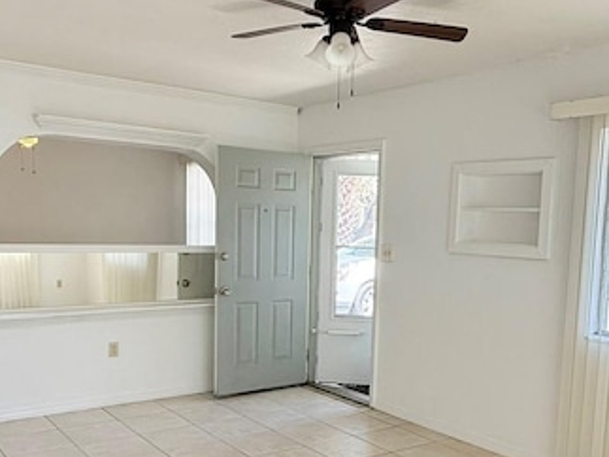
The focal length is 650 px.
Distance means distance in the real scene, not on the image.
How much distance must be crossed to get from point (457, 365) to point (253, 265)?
6.36 ft

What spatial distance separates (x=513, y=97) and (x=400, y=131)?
0.99 m

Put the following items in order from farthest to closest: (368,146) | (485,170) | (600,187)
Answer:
(368,146), (485,170), (600,187)

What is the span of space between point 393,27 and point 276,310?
3.23 meters

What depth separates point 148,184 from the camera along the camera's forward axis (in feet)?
25.5

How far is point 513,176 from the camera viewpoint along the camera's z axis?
4060 mm

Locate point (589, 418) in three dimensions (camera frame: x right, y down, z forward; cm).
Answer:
(162, 107, 344)

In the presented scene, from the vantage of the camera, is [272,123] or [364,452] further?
[272,123]

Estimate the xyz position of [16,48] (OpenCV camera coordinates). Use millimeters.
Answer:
(-1691, -1041, 4164)

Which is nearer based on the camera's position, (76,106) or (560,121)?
(560,121)

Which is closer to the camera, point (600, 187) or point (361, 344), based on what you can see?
point (600, 187)

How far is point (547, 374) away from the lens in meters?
3.69

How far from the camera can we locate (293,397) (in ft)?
17.3

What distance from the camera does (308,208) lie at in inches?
223

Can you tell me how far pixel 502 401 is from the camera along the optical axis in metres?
3.96

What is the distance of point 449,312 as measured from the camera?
4349 millimetres

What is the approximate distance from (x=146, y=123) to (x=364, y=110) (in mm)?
1656

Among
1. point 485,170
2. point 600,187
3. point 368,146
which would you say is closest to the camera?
point 600,187

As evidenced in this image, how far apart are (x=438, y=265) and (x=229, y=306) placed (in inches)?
70.7

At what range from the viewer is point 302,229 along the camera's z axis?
5631 millimetres

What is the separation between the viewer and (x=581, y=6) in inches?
116

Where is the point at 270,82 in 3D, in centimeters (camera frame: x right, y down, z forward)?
(-22, -101, 477)

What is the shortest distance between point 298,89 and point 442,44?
63.5 inches
